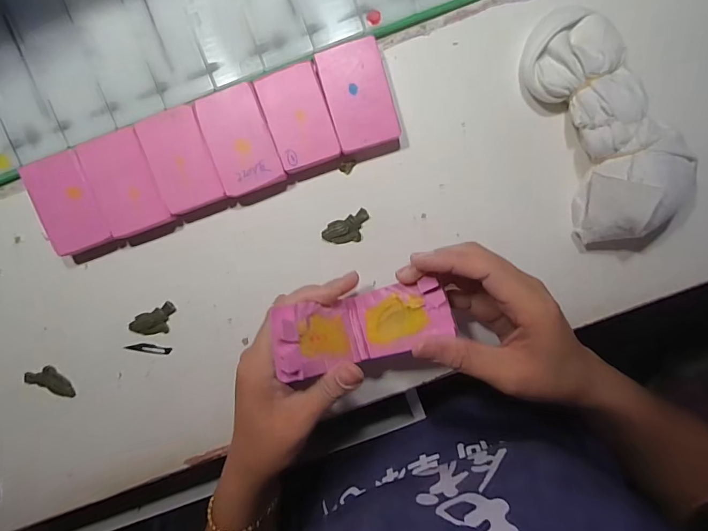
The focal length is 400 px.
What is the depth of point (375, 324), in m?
0.24
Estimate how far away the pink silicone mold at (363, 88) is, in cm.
28.6
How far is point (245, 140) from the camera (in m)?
0.28
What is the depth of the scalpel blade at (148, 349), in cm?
31.5
